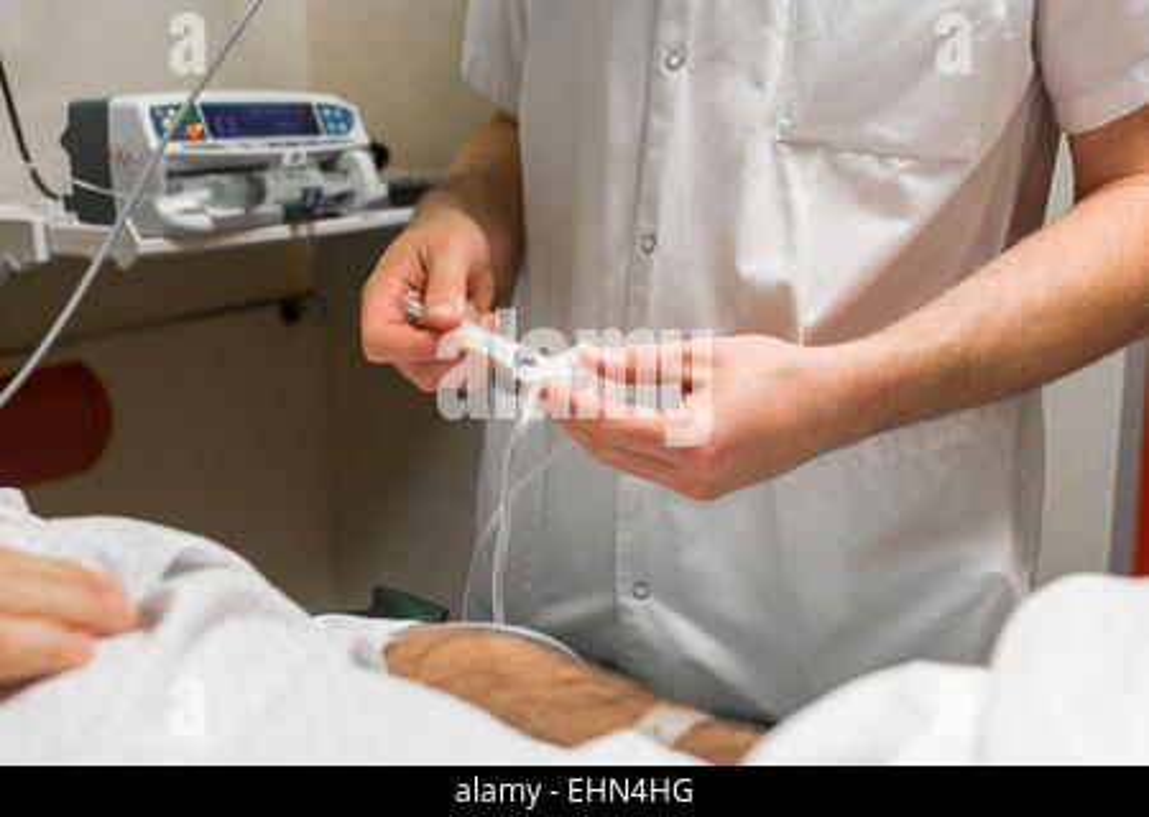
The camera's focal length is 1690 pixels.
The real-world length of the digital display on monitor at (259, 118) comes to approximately 0.12 m.
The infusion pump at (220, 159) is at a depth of 1.74 m.
